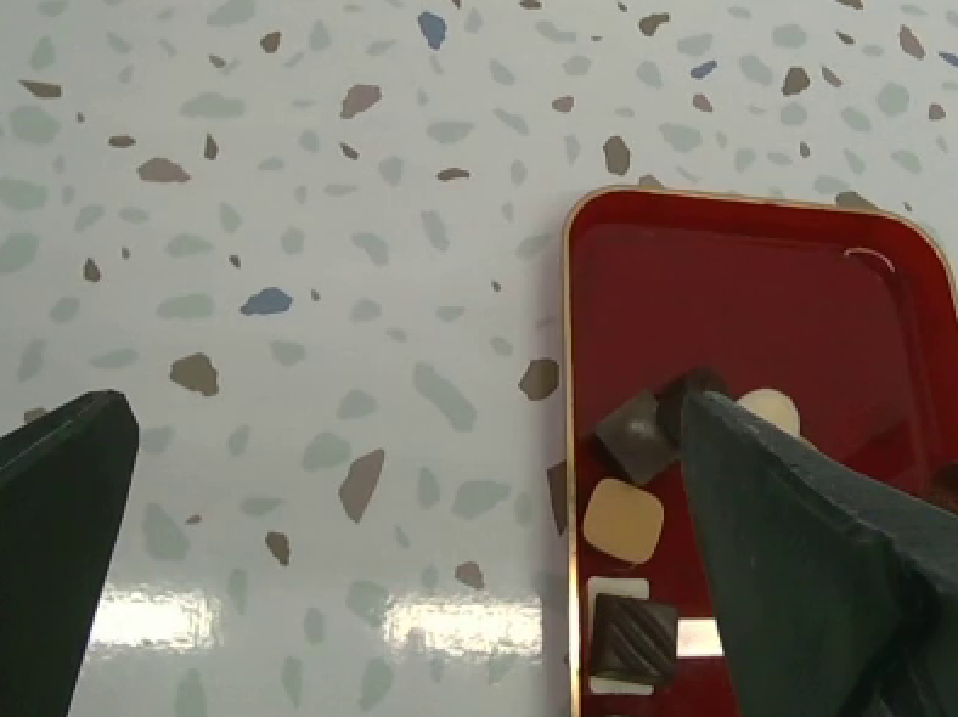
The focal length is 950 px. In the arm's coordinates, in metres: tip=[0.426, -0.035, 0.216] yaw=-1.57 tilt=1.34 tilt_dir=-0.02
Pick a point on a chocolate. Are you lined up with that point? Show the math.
Chocolate: at (630, 630)
Where the gripper would land if lowered vertically: (355, 603)
Gap right in the picture ≈ 0.089 m
Gap up in the picture ≈ -0.010 m
Picture right, in the arm's axes = (cos(yaw), sin(yaw)) = (cos(-1.57), sin(-1.57)) = (0.001, -1.000)
Picture up, in the arm's axes = (-sin(yaw), cos(yaw)) = (1.000, 0.001)
Move = gap right * picture right + gap up * picture up = 0.089 * (0.001, -1.000) + (-0.010) * (1.000, 0.001) = (-0.010, -0.089) m
Target = tip + move = (0.426, -0.035) + (-0.010, -0.089) = (0.416, -0.124) m
Distance to move = sqrt((-0.010)^2 + (-0.089)^2) = 0.090 m
Lined up (within 0.02 m)? 0.090 >= 0.02, so no
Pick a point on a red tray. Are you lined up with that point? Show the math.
Red tray: at (825, 307)
Where the gripper would land if lowered vertically: (355, 603)
Gap right in the picture ≈ 0.193 m
Gap up in the picture ≈ 0.124 m
Picture right, in the arm's axes = (cos(yaw), sin(yaw)) = (cos(-1.57), sin(-1.57)) = (0.001, -1.000)
Picture up, in the arm's axes = (-sin(yaw), cos(yaw)) = (1.000, 0.001)
Move = gap right * picture right + gap up * picture up = 0.193 * (0.001, -1.000) + 0.124 * (1.000, 0.001) = (0.124, -0.193) m
Target = tip + move = (0.426, -0.035) + (0.124, -0.193) = (0.550, -0.228) m
Distance to move = sqrt(0.124^2 + (-0.193)^2) = 0.229 m
Lined up (within 0.02 m)? 0.229 >= 0.02, so no
